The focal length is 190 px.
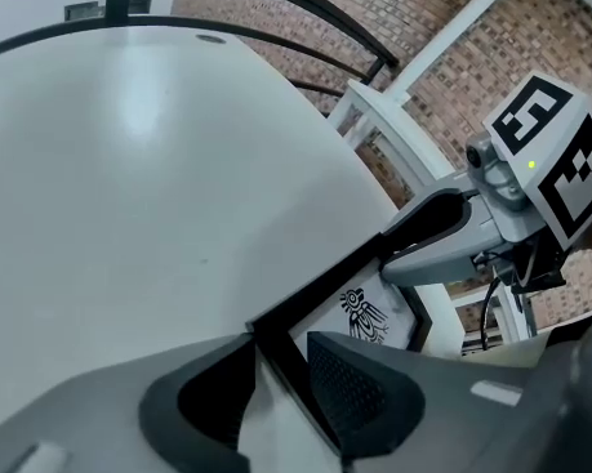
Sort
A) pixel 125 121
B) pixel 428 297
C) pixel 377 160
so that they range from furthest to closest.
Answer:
pixel 377 160 → pixel 428 297 → pixel 125 121

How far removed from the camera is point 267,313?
0.114 meters

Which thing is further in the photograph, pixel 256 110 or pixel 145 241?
pixel 256 110

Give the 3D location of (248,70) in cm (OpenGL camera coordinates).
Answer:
(-7.6, 28.5, -26.8)

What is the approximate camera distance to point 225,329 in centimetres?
10.1

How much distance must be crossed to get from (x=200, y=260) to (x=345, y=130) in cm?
173.0

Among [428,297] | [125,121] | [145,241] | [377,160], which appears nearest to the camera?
[145,241]

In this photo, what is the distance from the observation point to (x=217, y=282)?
0.111 meters

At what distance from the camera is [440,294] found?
23.2 centimetres

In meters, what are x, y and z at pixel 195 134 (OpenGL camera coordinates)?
(-0.090, 0.094, -0.153)

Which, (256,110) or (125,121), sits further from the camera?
(256,110)

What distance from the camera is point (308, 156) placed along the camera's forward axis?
0.716ft

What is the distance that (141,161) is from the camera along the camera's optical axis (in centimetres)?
11.7

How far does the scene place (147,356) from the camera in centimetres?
7.4

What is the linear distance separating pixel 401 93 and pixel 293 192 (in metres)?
1.431

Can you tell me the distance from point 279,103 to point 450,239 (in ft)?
0.879

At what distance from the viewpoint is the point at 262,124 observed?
0.207m

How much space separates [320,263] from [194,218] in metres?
0.101

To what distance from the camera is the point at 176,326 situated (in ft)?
0.291

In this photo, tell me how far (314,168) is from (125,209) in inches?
7.16

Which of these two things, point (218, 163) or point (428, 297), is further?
point (428, 297)

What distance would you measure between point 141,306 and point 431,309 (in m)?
0.285

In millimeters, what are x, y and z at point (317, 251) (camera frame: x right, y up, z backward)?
(18, -13, -160)
